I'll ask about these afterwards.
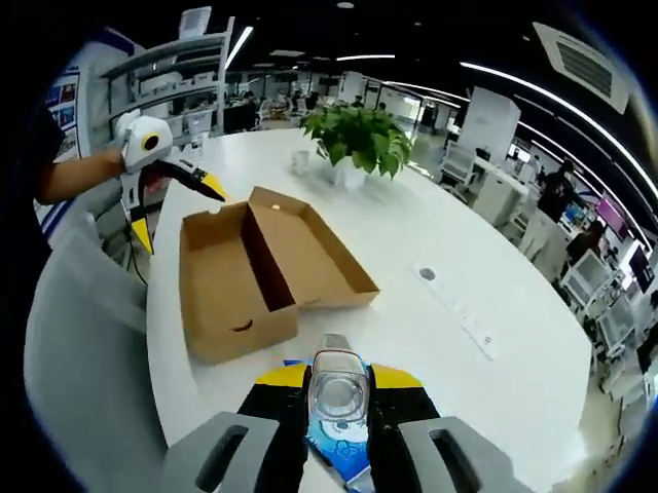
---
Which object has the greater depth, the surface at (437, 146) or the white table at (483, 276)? surface at (437, 146)
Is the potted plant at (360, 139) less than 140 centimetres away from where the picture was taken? yes
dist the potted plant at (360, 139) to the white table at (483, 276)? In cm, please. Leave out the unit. 54.4
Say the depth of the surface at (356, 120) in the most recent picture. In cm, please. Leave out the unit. 54.3
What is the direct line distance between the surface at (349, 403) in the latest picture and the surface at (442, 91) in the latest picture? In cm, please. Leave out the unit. 646.3
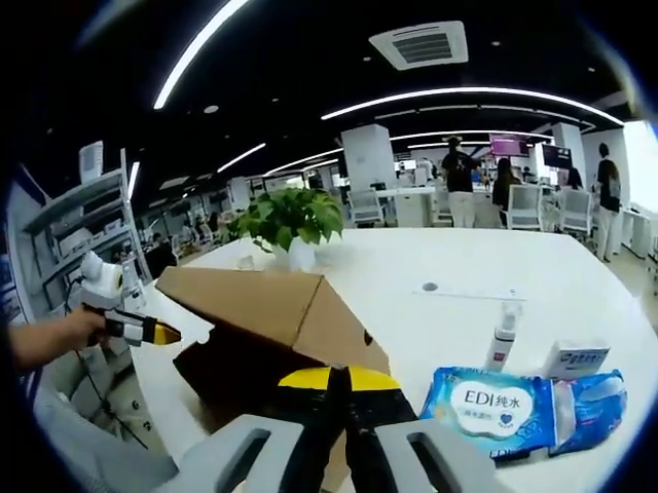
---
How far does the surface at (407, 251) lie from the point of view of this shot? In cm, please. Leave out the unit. 76.1
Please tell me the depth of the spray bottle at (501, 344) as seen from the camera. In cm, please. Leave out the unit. 19.8
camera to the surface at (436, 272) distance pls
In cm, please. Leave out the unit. 56.1
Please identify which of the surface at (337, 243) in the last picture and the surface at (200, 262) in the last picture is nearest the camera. surface at (337, 243) in the last picture
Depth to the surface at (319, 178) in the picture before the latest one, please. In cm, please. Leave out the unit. 77.9
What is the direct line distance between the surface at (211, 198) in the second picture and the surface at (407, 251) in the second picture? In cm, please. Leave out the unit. 616.3
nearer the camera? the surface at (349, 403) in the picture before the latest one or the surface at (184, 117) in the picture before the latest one surface at (349, 403) in the picture before the latest one
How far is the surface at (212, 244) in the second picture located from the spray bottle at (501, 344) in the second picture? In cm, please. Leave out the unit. 536.1
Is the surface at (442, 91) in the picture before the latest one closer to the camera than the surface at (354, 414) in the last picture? no
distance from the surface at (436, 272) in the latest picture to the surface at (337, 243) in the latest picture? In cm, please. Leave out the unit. 53.5
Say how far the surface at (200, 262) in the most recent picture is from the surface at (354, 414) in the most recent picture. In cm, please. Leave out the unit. 153.2
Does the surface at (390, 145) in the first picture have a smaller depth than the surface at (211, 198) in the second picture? yes
